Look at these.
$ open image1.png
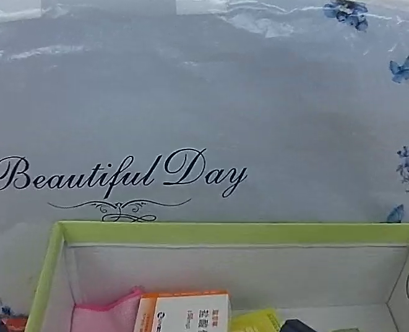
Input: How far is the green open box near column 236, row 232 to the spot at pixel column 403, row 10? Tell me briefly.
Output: They're about 19.7 cm apart.
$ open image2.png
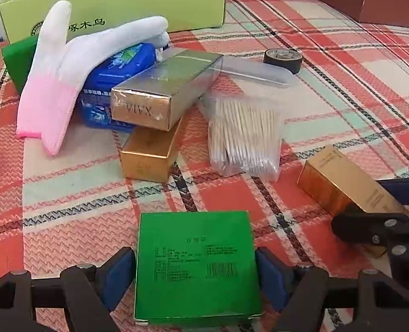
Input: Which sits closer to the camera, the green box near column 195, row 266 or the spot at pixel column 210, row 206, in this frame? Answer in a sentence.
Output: It looks like the green box near column 195, row 266 is nearer.
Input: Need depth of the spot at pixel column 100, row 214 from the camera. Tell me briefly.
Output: I'd say 18.3 cm.
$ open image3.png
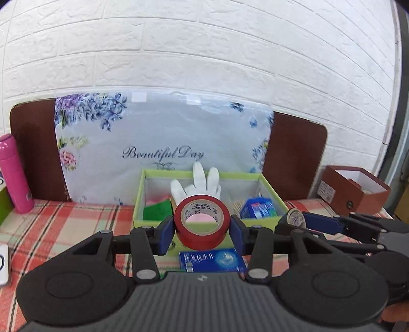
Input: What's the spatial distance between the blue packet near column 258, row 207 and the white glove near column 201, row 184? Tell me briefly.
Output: Straight line: 12.7 cm.
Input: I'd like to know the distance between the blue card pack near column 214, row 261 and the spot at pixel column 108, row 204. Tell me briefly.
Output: About 27.9 cm.
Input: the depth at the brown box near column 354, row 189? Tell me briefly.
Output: Approximately 40.9 cm.
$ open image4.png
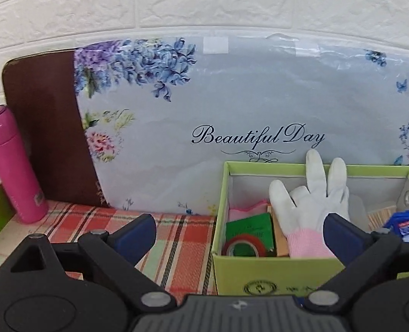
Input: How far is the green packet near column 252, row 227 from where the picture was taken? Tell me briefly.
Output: 34.2 cm from the camera.
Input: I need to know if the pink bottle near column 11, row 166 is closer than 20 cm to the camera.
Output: Nope
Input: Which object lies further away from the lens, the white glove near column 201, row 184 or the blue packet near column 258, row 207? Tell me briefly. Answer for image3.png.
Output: the white glove
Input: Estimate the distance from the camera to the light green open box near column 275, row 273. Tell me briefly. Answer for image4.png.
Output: Around 25.5 cm.
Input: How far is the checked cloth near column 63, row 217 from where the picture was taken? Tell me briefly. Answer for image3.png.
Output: About 33.7 cm from the camera.
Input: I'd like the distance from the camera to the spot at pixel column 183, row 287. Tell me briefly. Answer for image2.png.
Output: 12.9 cm or so.
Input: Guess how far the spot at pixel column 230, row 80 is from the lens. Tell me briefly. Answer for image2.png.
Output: It's roughly 29.5 cm from the lens.
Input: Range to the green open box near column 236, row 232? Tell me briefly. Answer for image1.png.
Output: It's roughly 32.1 cm from the lens.
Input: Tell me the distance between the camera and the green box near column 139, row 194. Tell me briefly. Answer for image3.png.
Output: Estimated at 31.9 cm.
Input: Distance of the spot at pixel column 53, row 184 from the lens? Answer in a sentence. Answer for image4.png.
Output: The camera is 45.0 cm from the spot at pixel column 53, row 184.
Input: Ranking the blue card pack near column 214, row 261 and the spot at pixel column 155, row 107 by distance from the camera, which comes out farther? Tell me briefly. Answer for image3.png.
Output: The spot at pixel column 155, row 107 is further away.
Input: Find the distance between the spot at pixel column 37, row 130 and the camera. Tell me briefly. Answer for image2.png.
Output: About 22.3 cm.
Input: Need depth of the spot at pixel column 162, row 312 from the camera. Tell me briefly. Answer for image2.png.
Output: Estimated at 12.1 cm.
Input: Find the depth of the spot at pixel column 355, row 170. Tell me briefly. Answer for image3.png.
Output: 58.5 cm, roughly.
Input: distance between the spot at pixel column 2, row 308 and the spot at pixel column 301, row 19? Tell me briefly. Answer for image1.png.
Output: That's roughly 31.9 cm.
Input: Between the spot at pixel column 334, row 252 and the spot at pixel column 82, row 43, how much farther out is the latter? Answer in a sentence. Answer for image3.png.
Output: The spot at pixel column 82, row 43 is farther by 19.6 cm.
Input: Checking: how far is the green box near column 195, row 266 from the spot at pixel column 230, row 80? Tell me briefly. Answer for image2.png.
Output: About 20.9 cm, straight-line.
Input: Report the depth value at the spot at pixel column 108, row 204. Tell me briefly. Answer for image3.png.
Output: Its depth is about 41.2 cm.
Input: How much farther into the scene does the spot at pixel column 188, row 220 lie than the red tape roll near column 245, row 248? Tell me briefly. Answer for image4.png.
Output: By about 10.4 cm.
